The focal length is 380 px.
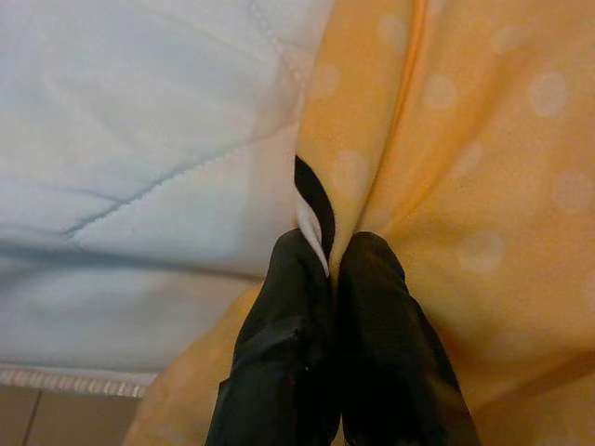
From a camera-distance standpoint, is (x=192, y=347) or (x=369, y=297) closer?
(x=369, y=297)

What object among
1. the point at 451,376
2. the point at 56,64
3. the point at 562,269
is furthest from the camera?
the point at 56,64

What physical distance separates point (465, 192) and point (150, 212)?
0.256 ft

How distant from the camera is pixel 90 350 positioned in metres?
0.123

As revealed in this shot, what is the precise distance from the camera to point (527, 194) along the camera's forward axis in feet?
0.283

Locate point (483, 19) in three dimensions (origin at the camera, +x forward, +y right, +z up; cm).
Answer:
(9.1, 4.5, 4.9)

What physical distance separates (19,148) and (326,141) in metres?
0.079

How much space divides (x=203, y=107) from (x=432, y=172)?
0.063 metres

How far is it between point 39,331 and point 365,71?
0.123m

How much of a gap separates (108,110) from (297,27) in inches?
2.21

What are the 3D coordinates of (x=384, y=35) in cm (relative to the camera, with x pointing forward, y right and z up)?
(8.8, 2.1, 4.3)

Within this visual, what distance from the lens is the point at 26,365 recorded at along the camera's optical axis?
5.01 inches

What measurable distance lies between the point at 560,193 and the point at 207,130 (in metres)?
0.087

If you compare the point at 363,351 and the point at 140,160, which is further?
the point at 140,160

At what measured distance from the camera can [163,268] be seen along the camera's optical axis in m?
0.108

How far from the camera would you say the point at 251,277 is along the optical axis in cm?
10.9

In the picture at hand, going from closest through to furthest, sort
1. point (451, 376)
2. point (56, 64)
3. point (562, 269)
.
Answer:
point (451, 376), point (562, 269), point (56, 64)

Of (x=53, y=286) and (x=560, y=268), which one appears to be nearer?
(x=560, y=268)

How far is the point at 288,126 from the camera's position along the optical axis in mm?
105

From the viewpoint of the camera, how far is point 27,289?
111 mm

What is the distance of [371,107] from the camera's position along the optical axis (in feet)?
0.278

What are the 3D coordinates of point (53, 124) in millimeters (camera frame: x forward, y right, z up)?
(100, -64, 26)

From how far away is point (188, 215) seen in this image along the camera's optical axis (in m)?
0.099
